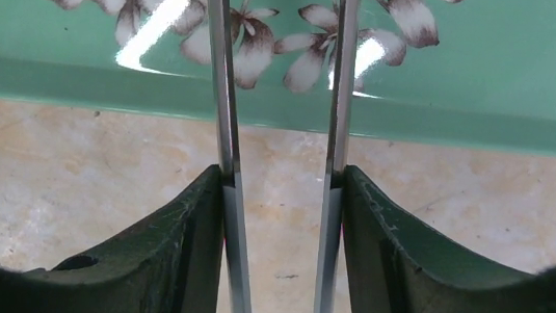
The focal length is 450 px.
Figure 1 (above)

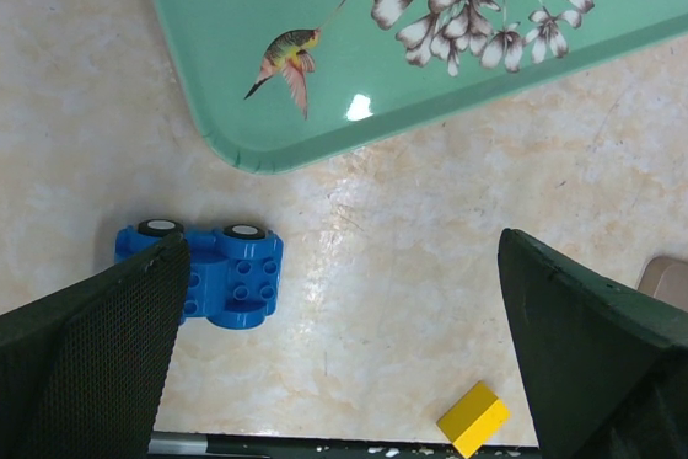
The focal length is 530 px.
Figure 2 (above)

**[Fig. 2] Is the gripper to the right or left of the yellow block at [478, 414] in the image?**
Left

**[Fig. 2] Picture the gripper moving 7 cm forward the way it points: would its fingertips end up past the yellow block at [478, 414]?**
Yep

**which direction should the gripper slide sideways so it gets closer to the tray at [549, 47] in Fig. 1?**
Right

